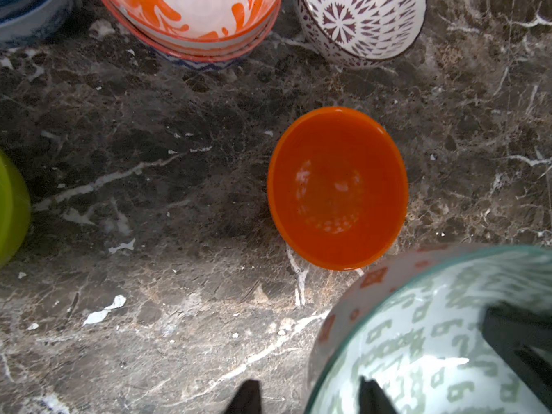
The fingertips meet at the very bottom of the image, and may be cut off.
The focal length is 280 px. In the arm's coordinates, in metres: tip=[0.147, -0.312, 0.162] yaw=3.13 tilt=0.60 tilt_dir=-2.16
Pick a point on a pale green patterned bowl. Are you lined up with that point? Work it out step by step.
Pale green patterned bowl: pixel (455, 372)
Going straight down, the gripper lands at: (309, 392)
Error right in the image ≈ 0.084 m
Error up in the image ≈ -0.014 m (measured in the arm's xy plane; from this camera angle, the point appears above the landing spot)
Image right, in the arm's axes = (cos(yaw), sin(yaw)) = (cos(3.13), sin(3.13)) = (-1.000, 0.012)
Image up, in the arm's axes = (-sin(yaw), cos(yaw)) = (-0.012, -1.000)
Move = error right * image right + error up * image up = 0.084 * (-1.000, 0.012) + (-0.014) * (-0.012, -1.000) = (-0.084, 0.015) m
Target = tip + move = (0.147, -0.312) + (-0.084, 0.015) = (0.063, -0.297) m
Distance to move = sqrt((-0.084)^2 + 0.015^2) = 0.085 m
Lined up (within 0.02 m)? 0.085 >= 0.02, so no
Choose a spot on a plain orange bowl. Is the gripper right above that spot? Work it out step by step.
Plain orange bowl: pixel (338, 188)
Going straight down, the gripper lands at: (309, 392)
Error right in the image ≈ 0.074 m
Error up in the image ≈ 0.093 m
Image right, in the arm's axes = (cos(yaw), sin(yaw)) = (cos(3.13), sin(3.13)) = (-1.000, 0.012)
Image up, in the arm's axes = (-sin(yaw), cos(yaw)) = (-0.012, -1.000)
Move = error right * image right + error up * image up = 0.074 * (-1.000, 0.012) + 0.093 * (-0.012, -1.000) = (-0.075, -0.092) m
Target = tip + move = (0.147, -0.312) + (-0.075, -0.092) = (0.072, -0.404) m
Distance to move = sqrt((-0.075)^2 + (-0.092)^2) = 0.119 m
Lined up (within 0.02 m)? 0.119 >= 0.02, so no
